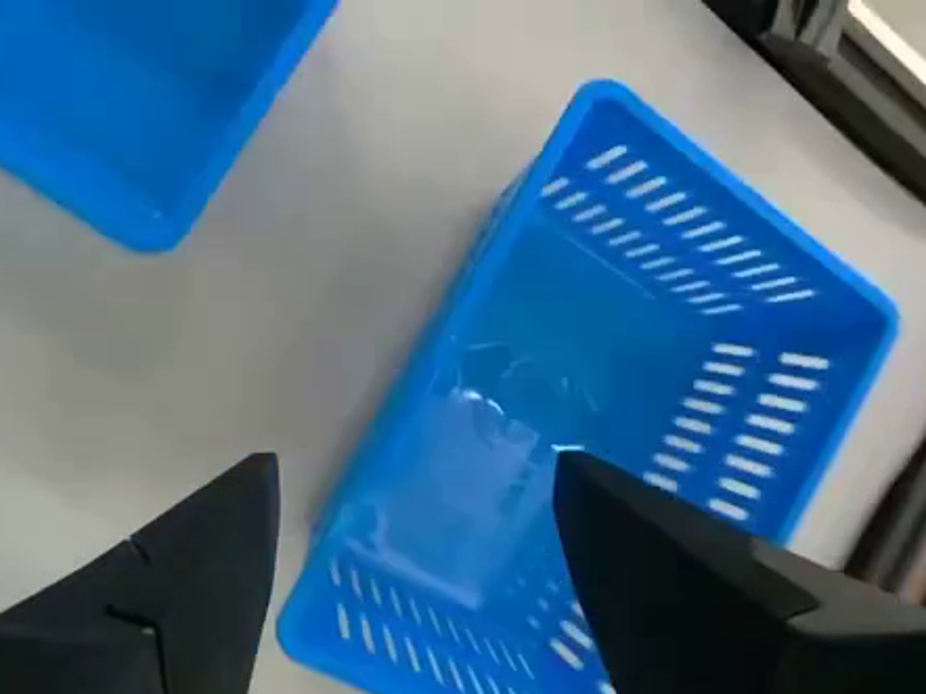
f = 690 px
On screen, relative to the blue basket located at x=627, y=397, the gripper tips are lower.
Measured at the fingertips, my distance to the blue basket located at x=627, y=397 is 14 centimeters.
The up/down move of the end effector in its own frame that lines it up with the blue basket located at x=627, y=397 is 3 centimeters down.
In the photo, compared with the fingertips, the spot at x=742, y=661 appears lower.
